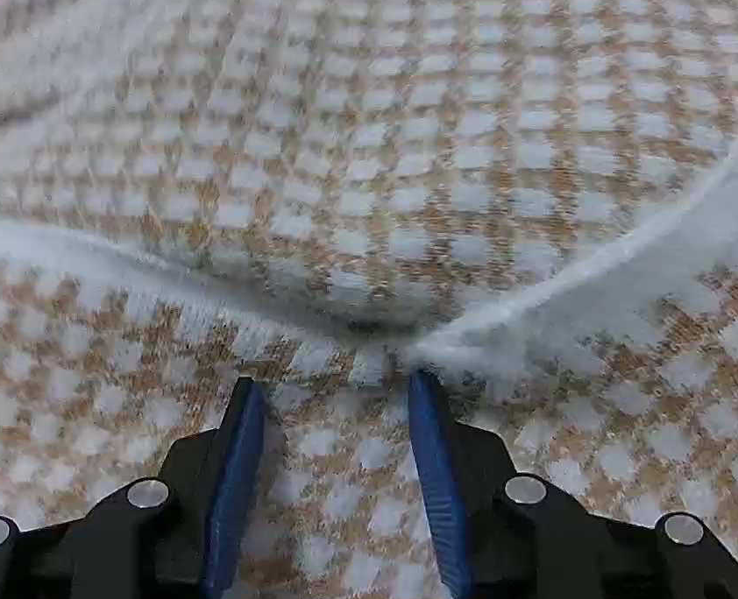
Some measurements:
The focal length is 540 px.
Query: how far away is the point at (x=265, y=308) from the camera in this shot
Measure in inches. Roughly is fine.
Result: 4 in, roughly.
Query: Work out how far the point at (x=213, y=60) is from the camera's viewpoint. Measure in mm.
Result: Looks like 129 mm.
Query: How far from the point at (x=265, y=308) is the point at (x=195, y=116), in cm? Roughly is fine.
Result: About 5 cm, straight-line.
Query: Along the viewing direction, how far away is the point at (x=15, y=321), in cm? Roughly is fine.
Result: It's roughly 11 cm from the lens.
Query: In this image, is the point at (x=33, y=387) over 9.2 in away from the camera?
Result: no
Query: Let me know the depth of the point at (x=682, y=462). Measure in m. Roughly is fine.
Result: Close to 0.09 m.
